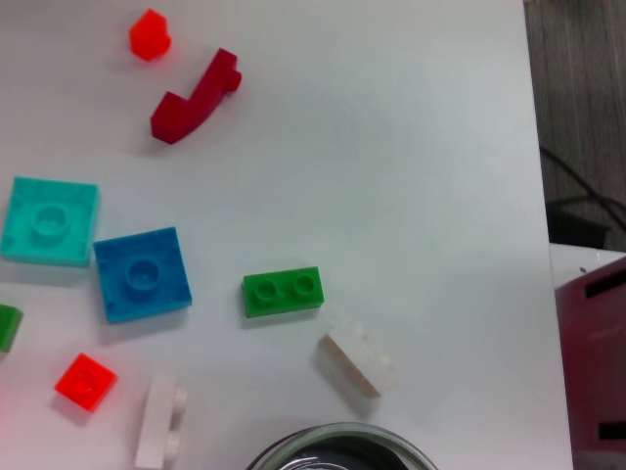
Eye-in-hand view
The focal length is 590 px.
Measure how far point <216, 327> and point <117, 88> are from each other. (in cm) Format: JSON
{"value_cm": 11.6}
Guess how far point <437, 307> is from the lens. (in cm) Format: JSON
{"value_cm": 25.7}
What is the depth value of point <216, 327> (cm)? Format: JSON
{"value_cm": 23.9}
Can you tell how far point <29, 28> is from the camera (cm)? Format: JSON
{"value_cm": 27.0}
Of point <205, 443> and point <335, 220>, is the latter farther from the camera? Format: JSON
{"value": true}
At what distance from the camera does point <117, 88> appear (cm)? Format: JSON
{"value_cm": 26.7}
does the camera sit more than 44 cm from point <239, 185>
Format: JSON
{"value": false}
